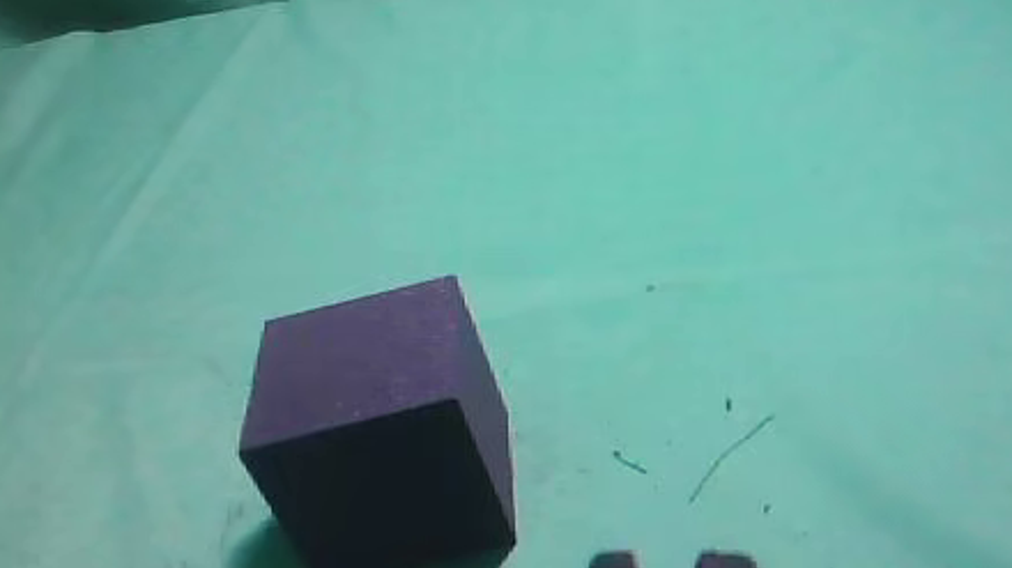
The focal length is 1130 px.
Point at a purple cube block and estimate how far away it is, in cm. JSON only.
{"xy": [376, 444], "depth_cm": 28.3}
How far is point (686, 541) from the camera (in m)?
0.30
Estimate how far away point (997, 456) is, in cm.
30.3
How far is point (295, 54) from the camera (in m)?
0.63
